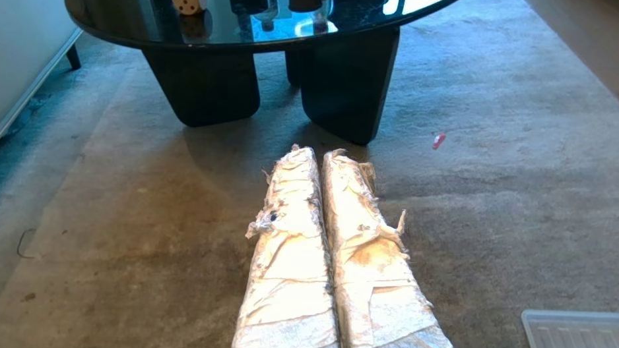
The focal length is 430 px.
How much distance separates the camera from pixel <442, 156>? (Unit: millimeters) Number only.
1108
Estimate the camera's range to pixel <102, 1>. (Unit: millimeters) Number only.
866
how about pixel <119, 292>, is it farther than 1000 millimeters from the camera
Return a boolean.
False
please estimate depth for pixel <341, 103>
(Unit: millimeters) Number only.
1098
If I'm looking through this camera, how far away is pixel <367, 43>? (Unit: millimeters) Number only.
929
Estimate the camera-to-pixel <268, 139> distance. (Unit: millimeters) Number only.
1200
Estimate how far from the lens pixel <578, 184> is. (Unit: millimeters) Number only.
1011
